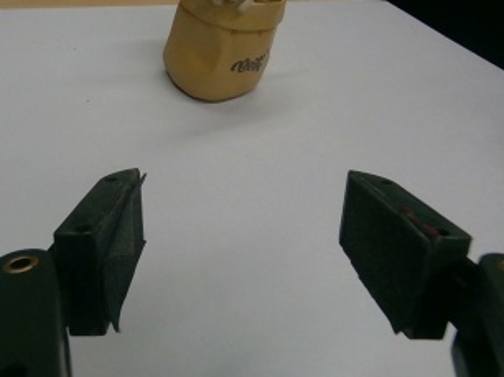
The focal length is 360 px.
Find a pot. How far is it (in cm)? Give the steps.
Position in the image: (224, 45)
Edge pixels: (173, 23), (269, 50)
Size in pixels = sqrt((269 - 173)**2 + (50 - 23)**2) = 100 px
Real size ~ 7.6 cm
Depth = focal length * real size / size in pixels = 360 * 7.6 / 100 = 27.4 cm
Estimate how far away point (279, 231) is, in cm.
21.0
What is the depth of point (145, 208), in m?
0.199
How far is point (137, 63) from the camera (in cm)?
30.2
